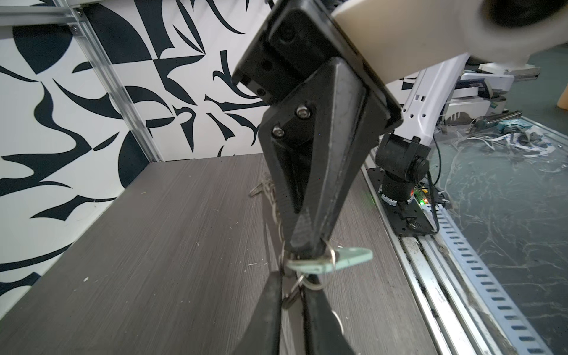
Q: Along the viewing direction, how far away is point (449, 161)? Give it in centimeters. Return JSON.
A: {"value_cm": 53.0}
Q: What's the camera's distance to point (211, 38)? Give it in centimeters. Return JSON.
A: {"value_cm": 55.9}
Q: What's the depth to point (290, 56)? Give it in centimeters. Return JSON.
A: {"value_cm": 9.4}
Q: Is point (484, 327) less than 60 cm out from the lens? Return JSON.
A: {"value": true}
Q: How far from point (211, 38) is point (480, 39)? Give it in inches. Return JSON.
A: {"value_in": 25.4}
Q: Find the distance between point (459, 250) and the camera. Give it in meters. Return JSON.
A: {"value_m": 0.349}
